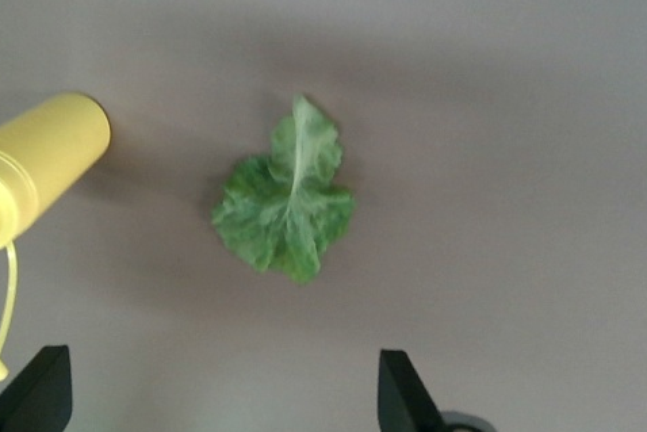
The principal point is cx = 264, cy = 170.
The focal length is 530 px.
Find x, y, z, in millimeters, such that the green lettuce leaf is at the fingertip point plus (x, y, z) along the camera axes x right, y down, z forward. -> (25, -21, 290)
